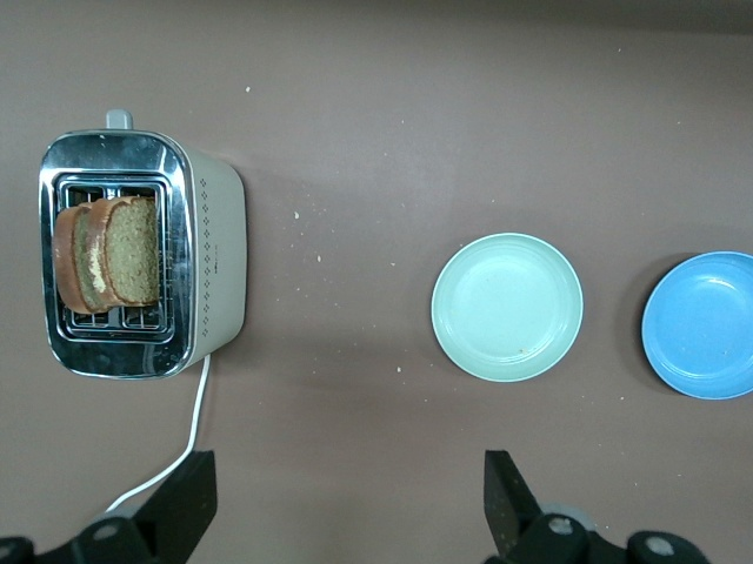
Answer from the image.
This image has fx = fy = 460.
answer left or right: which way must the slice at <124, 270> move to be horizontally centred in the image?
Right
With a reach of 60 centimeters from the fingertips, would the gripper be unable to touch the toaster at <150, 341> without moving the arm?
No
